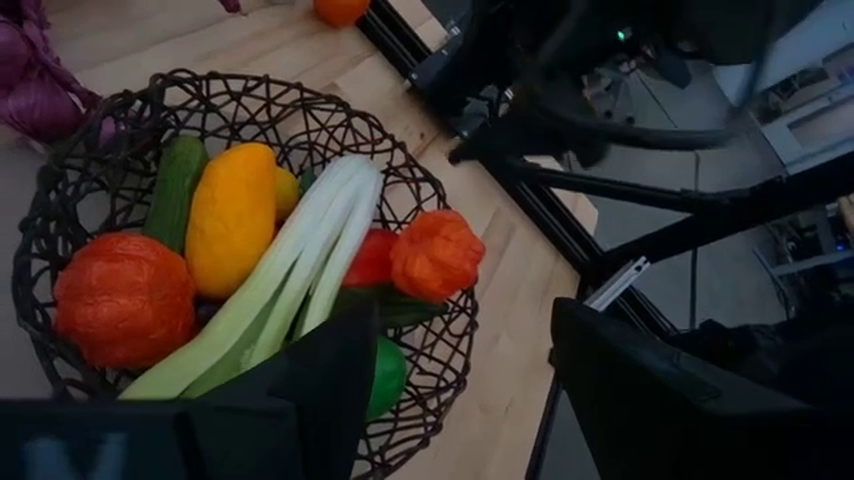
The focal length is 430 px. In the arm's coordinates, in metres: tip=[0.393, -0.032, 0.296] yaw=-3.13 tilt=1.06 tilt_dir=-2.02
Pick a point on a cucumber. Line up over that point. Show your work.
Cucumber: pixel (175, 194)
Spot straight below the gripper: (187, 440)
Error right in the picture ≈ -0.064 m
Error up in the picture ≈ 0.153 m
Picture right, in the arm's axes = (cos(yaw), sin(yaw)) = (cos(-3.13), sin(-3.13)) = (-1.000, -0.012)
Picture up, in the arm's axes = (-sin(yaw), cos(yaw)) = (0.012, -1.000)
Move = error right × picture right + error up × picture up = -0.064 × (-1.000, -0.012) + 0.153 × (0.012, -1.000) = (0.066, -0.152) m
New position = tip + move = (0.393, -0.032) + (0.066, -0.152) = (0.459, -0.184) m
Distance to move = √(0.066² + (-0.152)²) = 0.166 m
Already lined up (within 0.02 m)? 0.166 ≥ 0.02, so no
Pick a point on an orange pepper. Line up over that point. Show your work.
Orange pepper: pixel (123, 300)
Spot straight below the gripper: (187, 440)
Error right in the picture ≈ -0.069 m
Error up in the picture ≈ 0.053 m
Picture right, in the arm's axes = (cos(yaw), sin(yaw)) = (cos(-3.13), sin(-3.13)) = (-1.000, -0.012)
Picture up, in the arm's axes = (-sin(yaw), cos(yaw)) = (0.012, -1.000)
Move = error right × picture right + error up × picture up = -0.069 × (-1.000, -0.012) + 0.053 × (0.012, -1.000) = (0.070, -0.052) m
New position = tip + move = (0.393, -0.032) + (0.070, -0.052) = (0.463, -0.084) m
Distance to move = √(0.070² + (-0.052)²) = 0.087 m
Already lined up (within 0.02 m)? 0.087 ≥ 0.02, so no
